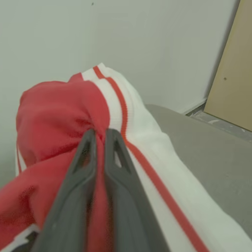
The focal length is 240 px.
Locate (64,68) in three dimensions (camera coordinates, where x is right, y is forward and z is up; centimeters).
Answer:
(-14.0, 53.5, 13.2)

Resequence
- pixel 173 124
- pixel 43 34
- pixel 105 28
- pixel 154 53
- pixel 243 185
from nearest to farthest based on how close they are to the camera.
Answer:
1. pixel 243 185
2. pixel 43 34
3. pixel 173 124
4. pixel 105 28
5. pixel 154 53

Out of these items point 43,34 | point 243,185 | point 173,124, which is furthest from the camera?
point 173,124

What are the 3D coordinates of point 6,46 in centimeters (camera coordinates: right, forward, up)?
(-21.5, 40.7, 14.5)

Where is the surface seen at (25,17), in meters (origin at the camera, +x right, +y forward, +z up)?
(-0.183, 0.413, 0.199)

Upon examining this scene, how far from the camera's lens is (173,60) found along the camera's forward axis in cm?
93.6

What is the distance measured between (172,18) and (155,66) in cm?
16.2

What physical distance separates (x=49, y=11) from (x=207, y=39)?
0.853 meters

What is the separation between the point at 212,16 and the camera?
3.456ft

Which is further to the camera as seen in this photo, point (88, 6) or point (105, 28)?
point (105, 28)

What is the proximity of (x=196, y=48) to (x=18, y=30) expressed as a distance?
832 millimetres

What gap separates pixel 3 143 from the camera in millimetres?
478

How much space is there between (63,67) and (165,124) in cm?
26.0

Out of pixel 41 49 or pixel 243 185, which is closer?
pixel 243 185

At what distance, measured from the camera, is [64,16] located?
482mm

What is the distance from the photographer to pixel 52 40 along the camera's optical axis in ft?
1.575

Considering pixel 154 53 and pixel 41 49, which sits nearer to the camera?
pixel 41 49

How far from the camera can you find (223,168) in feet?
1.319

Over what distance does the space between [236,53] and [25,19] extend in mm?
1053

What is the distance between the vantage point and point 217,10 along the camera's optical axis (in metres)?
1.068

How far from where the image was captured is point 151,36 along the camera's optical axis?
2.483 ft

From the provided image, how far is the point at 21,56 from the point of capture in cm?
43.7

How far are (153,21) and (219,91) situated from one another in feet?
2.254
